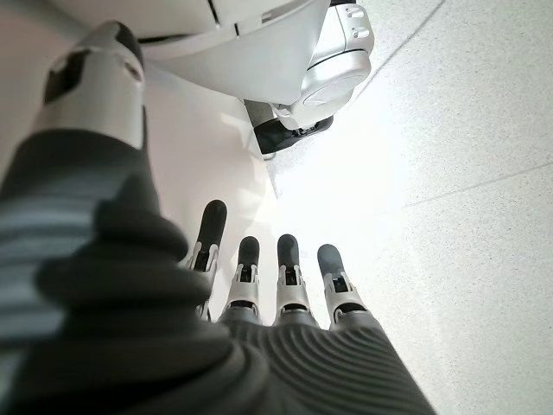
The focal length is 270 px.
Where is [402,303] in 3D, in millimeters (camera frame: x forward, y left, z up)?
(625, -323, -250)

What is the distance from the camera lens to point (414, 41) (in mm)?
580

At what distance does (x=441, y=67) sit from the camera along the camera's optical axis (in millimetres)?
577

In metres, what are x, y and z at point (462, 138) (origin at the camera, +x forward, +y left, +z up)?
(0.583, -0.426, 0.110)

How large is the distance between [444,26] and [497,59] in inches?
4.82

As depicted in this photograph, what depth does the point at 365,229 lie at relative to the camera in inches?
24.51

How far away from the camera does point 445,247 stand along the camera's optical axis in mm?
606

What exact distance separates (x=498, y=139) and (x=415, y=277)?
33.2 centimetres

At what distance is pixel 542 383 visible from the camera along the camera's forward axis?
0.599 m

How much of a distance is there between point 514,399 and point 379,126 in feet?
2.188

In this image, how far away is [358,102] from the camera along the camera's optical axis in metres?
0.604

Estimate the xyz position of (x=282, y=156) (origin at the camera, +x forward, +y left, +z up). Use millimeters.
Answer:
(628, -57, 81)

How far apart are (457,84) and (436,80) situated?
0.132ft

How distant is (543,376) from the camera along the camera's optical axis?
1.963 ft

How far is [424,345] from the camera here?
0.625 m

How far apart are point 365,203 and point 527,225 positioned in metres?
0.321

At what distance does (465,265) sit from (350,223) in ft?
0.830

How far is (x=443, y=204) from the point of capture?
599 millimetres
